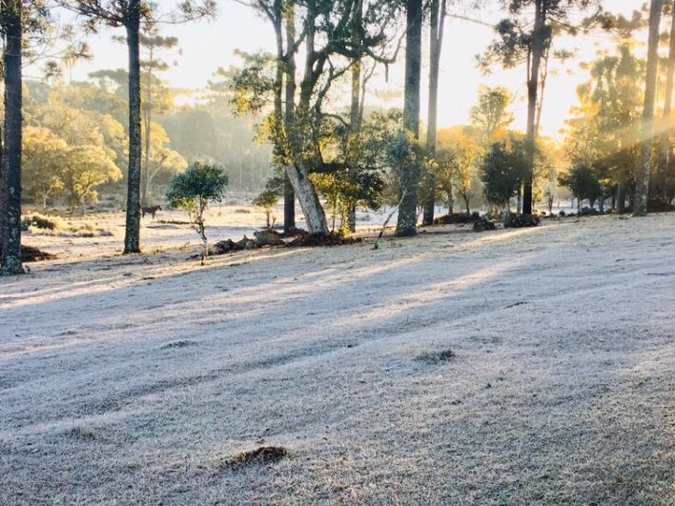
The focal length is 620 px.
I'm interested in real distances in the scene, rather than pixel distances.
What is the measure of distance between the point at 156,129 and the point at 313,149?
32.2 m

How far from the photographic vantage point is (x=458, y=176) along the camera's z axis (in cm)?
2417

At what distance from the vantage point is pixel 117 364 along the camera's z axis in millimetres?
4342

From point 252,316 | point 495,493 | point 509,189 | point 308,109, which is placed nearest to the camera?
point 495,493

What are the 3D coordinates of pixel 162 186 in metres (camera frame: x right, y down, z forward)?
(-14.70, -5.47, 54.81)

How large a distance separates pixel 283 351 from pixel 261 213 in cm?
3247

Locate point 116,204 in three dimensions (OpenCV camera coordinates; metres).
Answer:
(-15.52, -3.27, 45.90)

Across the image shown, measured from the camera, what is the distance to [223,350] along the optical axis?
4.59 meters

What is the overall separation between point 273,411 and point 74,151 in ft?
110

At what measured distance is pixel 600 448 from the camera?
7.44 ft

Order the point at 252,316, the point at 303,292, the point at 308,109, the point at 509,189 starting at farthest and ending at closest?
1. the point at 509,189
2. the point at 308,109
3. the point at 303,292
4. the point at 252,316

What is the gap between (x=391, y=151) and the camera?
15.5 meters

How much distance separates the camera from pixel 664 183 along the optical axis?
73.2 feet

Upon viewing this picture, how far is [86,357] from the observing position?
463 centimetres

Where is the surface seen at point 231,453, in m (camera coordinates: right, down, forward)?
(-0.45, 0.87, 2.64)

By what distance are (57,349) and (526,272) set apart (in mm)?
5567

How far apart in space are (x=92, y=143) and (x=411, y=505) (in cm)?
4185

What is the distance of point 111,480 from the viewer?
2.46m

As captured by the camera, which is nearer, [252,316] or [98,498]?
[98,498]

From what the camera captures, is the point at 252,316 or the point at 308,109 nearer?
the point at 252,316

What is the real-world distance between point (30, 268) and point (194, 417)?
37.3ft

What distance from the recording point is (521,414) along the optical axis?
2.70m
